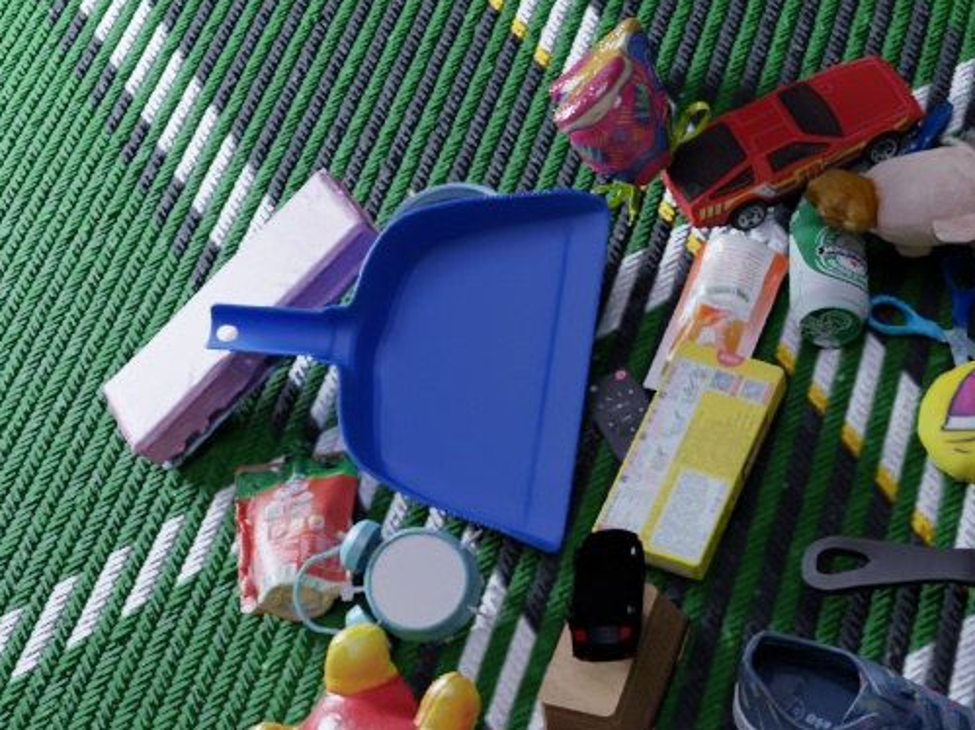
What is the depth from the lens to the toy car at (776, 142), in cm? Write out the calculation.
Edges: (673, 203), (907, 82)
Physical size parallel to the image plane ≈ 19.1 cm
Size in the image = √((907 − 673)² + (203 − 82)²) = 263 px
Focal length ≈ 1790 px
Distance from the camera = focal length × physical size ÷ size in the image = 1790 × 19.1 ÷ 263 = 130.0 cm
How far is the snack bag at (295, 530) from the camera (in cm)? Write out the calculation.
Edges: (291, 454), (290, 619)
Physical size parallel to the image plane ≈ 11.2 cm
Size in the image = √((291 − 290)² + (619 − 454)²) = 165 px
Distance from the camera = focal length × physical size ÷ size in the image = 1790 × 11.2 ÷ 165 = 121.5 cm
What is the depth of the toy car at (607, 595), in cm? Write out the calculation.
Edges: (613, 528), (601, 662)
Physical size parallel to the image plane ≈ 7.9 cm
Size in the image = √((613 − 601)² + (662 − 528)²) = 135 px
Distance from the camera = focal length × physical size ÷ size in the image = 1790 × 7.9 ÷ 135 = 104.7 cm
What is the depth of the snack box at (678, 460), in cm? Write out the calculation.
Edges: (739, 357), (649, 565)
Physical size parallel to the image plane ≈ 14.8 cm
Size in the image = √((739 − 649)² + (565 − 357)²) = 227 px
Distance from the camera = focal length × physical size ÷ size in the image = 1790 × 14.8 ÷ 227 = 116.7 cm
